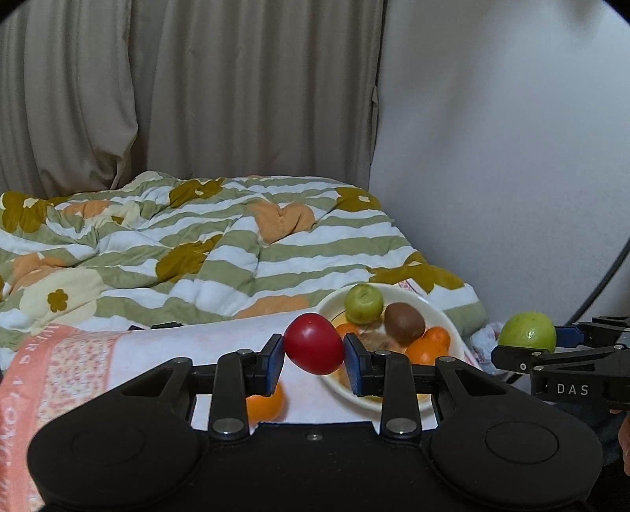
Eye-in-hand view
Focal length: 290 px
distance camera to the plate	389 millimeters.
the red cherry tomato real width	33 millimeters.
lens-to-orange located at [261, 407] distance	258 millimeters.
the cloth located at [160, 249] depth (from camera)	755 millimeters.
